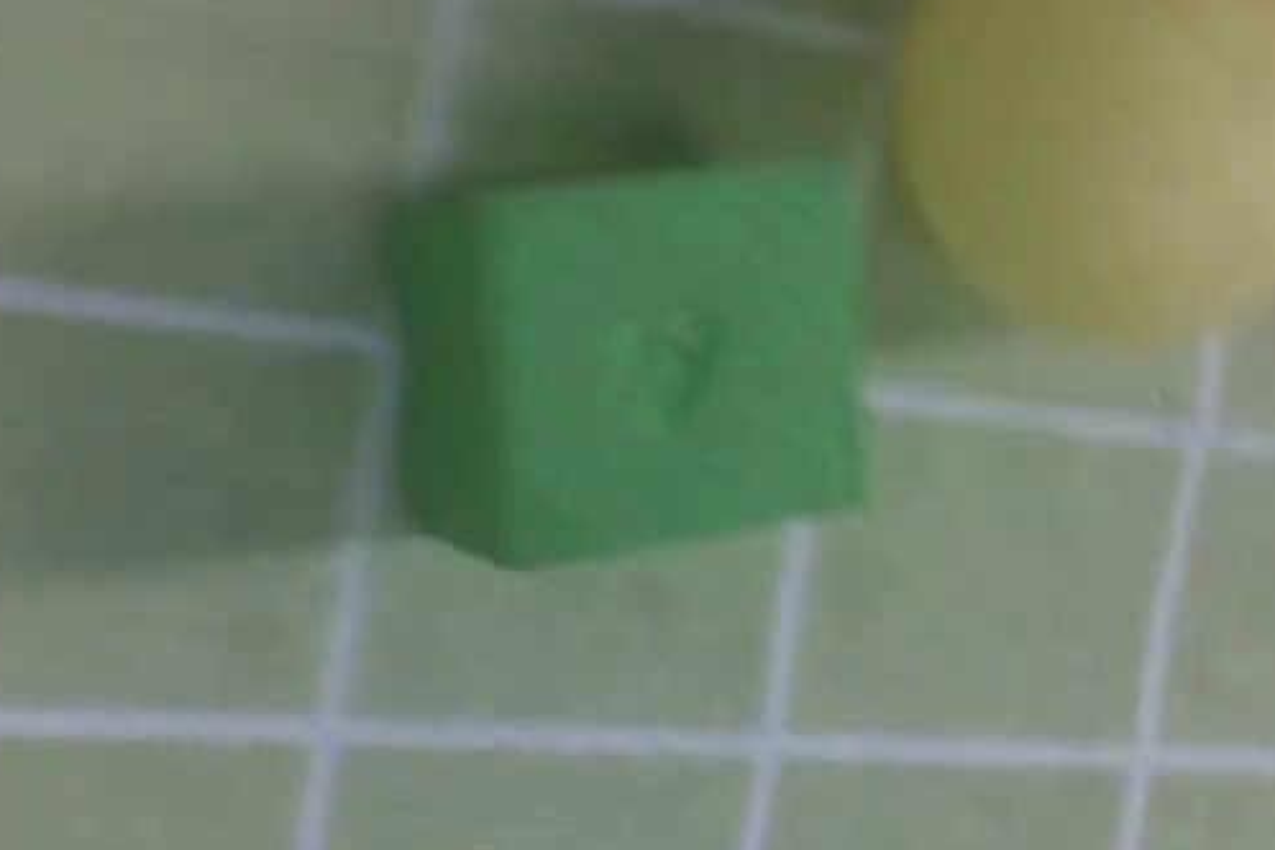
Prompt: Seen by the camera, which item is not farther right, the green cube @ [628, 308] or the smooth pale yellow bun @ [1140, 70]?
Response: The green cube.

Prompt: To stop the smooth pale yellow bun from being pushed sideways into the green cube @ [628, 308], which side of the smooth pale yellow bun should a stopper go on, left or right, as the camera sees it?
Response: Left.

